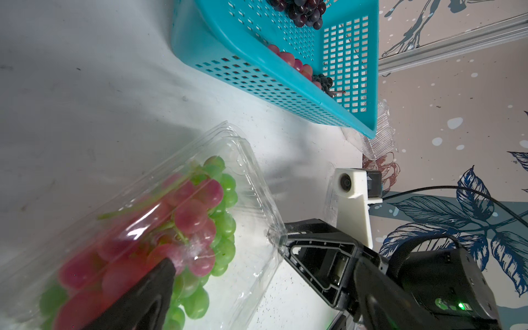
### How far to the side of the end effector does the teal basket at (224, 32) lie? Answer in inches. Just the number. Count right as positive.
-0.7

### Along the gripper frame's vertical axis, how far is the teal basket from where the gripper points? Answer in inches. Just the number. Use signs: + is down.
-3.9

### how far till the fingertips are even with the teal basket
Answer in inches. Just the number.
1.5

